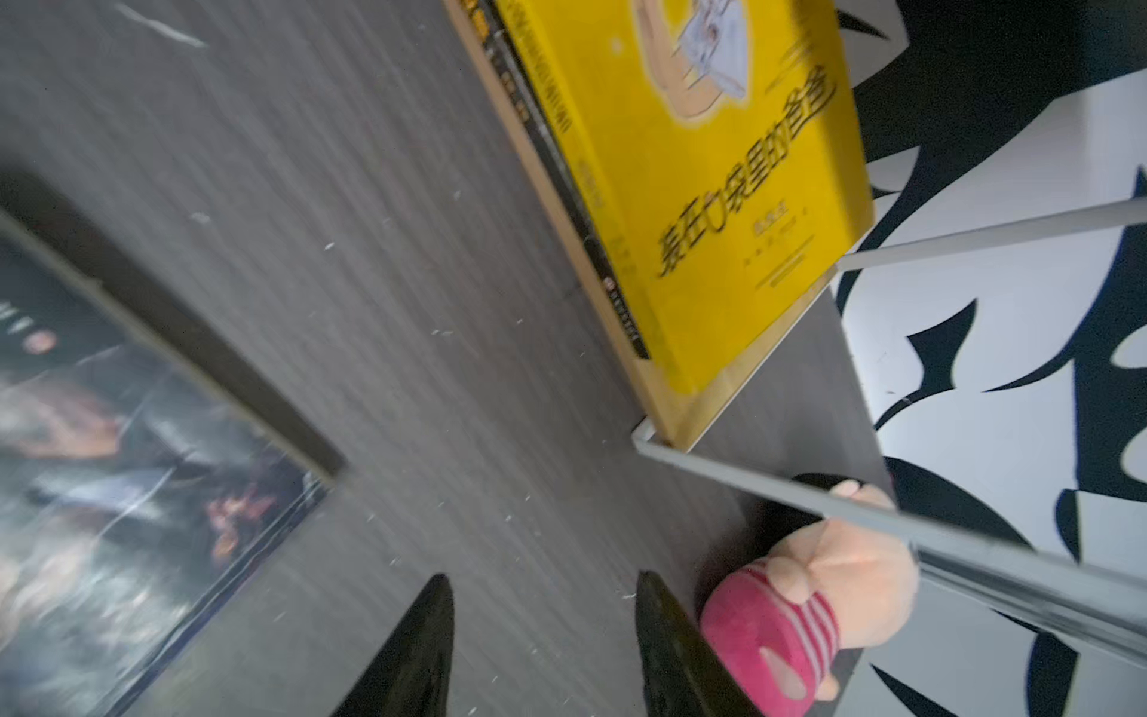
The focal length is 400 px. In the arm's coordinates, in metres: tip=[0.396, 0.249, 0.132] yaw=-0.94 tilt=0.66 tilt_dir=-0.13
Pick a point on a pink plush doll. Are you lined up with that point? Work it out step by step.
Pink plush doll: at (826, 596)
Going straight down, the gripper lands at: (431, 472)
Offset right in the picture ≈ 0.254 m
Offset up in the picture ≈ -0.101 m
Picture right, in the arm's axes = (cos(yaw), sin(yaw)) = (cos(-0.94), sin(-0.94)) = (0.590, -0.808)
Picture up, in the arm's axes = (-sin(yaw), cos(yaw)) = (0.808, 0.590)
Move = offset right × picture right + offset up × picture up = 0.254 × (0.590, -0.808) + (-0.101) × (0.808, 0.590) = (0.068, -0.265) m
Goal = tip + move = (0.396, 0.249) + (0.068, -0.265) = (0.464, -0.016) m
Length of the move = √(0.068² + (-0.265)²) = 0.274 m
Lined up (within 0.02 m)? 0.274 ≥ 0.02, so no
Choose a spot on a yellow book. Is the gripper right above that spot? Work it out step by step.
Yellow book: at (699, 130)
Going straight down, the gripper lands at: (431, 472)
Offset right in the picture ≈ 0.089 m
Offset up in the picture ≈ 0.138 m
Picture right, in the arm's axes = (cos(yaw), sin(yaw)) = (cos(-0.94), sin(-0.94)) = (0.590, -0.808)
Picture up, in the arm's axes = (-sin(yaw), cos(yaw)) = (0.808, 0.590)
Move = offset right × picture right + offset up × picture up = 0.089 × (0.590, -0.808) + 0.138 × (0.808, 0.590) = (0.164, 0.010) m
Goal = tip + move = (0.396, 0.249) + (0.164, 0.010) = (0.560, 0.259) m
Length of the move = √(0.164² + 0.010²) = 0.164 m
Lined up (within 0.02 m)? 0.164 ≥ 0.02, so no
